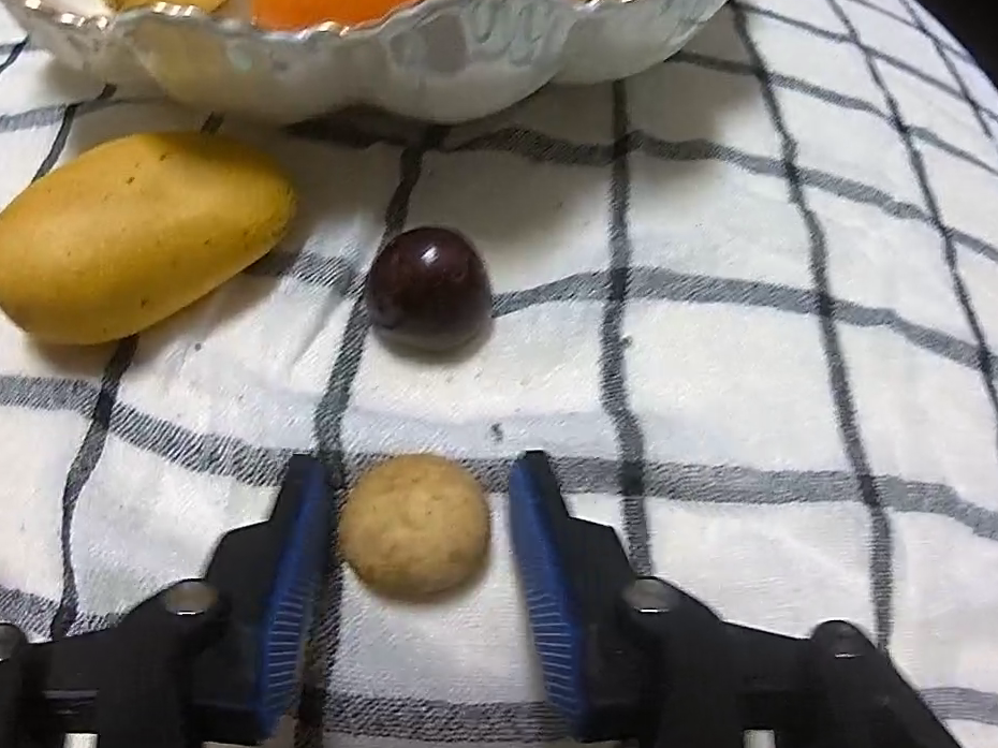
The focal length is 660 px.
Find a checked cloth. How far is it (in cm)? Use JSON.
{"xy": [790, 336], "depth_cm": 14.9}
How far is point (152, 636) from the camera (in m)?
0.07
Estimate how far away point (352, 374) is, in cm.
14.7
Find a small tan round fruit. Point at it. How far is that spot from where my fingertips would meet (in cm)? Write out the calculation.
Where the fingertips would meet: at (421, 482), depth ≈ 12.9 cm
Small tan round fruit: at (414, 525), depth ≈ 10.5 cm
Forward = object depth - fingertip depth = 10.5 - 12.9 = -2.4 cm
Right of the fingertips ≈ -0.1 cm
Down from the fingertips ≈ 0.1 cm
Total distance = √(forward² + right² + down²) = √((-2.4)² + (-0.1)² + 0.1²) = 2.4 cm
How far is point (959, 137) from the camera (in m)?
0.20
